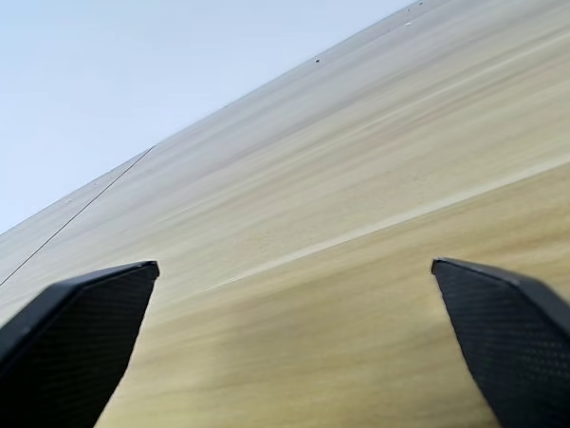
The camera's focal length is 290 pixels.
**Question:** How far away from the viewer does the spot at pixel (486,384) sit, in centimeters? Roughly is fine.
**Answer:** 7 centimeters

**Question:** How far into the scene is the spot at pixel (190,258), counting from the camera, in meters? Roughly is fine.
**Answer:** 0.21 meters

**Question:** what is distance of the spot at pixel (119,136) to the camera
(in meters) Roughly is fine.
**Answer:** 0.59 meters

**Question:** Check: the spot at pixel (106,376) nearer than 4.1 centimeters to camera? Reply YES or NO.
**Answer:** NO

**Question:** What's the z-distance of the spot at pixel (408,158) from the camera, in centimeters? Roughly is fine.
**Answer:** 18 centimeters

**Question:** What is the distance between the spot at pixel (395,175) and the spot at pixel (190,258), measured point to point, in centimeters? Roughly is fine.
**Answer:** 15 centimeters

